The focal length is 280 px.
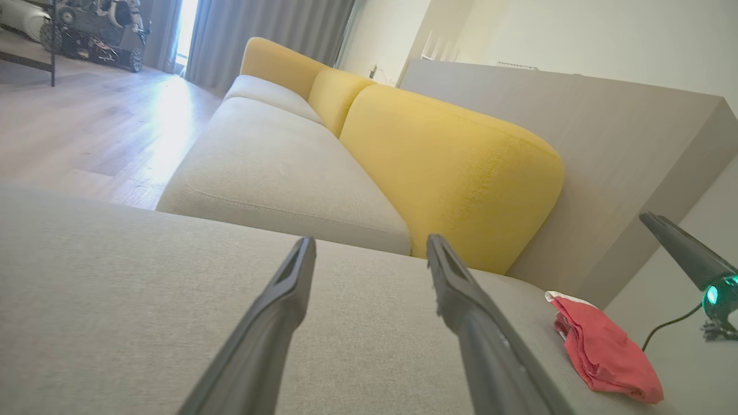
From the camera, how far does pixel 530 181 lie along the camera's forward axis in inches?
26.66

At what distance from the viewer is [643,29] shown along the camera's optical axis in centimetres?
87.9

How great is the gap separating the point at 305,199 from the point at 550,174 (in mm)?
603

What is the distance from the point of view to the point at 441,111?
87.2 centimetres

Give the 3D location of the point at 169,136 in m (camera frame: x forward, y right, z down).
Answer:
(1.504, -1.090, -0.457)

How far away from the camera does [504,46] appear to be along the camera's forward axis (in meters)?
1.422

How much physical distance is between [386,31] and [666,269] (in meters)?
2.219

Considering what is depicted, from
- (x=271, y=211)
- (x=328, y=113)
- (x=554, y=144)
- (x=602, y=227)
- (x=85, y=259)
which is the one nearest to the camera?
(x=85, y=259)

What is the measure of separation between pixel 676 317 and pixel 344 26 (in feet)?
12.208

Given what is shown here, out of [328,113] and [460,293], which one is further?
[328,113]

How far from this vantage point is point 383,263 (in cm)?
45.2

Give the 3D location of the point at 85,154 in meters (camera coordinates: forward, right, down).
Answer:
(1.038, -1.100, -0.255)

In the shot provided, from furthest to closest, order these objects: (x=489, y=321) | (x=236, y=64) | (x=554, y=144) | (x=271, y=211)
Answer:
(x=236, y=64) → (x=554, y=144) → (x=271, y=211) → (x=489, y=321)

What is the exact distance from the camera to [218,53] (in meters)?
2.959

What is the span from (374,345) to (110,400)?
0.674 ft

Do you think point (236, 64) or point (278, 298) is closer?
point (278, 298)

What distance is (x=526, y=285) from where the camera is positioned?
66.9cm

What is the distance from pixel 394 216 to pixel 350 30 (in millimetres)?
3056

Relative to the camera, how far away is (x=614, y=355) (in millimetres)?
393

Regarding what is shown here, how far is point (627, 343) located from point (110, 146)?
1.778m

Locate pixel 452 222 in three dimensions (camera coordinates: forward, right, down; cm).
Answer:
(70.2, 20.9, 0.6)

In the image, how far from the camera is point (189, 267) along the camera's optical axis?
11.22 inches

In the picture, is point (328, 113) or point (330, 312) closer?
point (330, 312)
